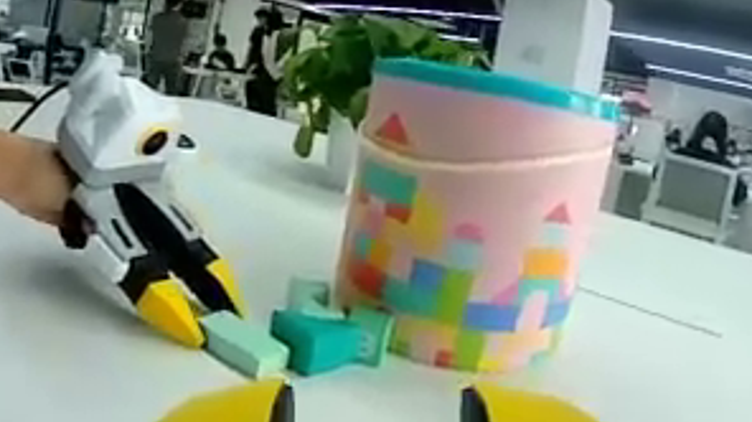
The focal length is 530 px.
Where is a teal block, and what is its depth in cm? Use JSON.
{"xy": [245, 347], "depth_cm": 30.4}
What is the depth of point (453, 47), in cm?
82.7
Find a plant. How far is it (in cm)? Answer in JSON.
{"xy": [323, 80], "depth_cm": 82.7}
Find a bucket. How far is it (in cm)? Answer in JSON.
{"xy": [481, 169], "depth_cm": 33.0}
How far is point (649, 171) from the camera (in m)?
2.860
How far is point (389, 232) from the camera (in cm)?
36.4
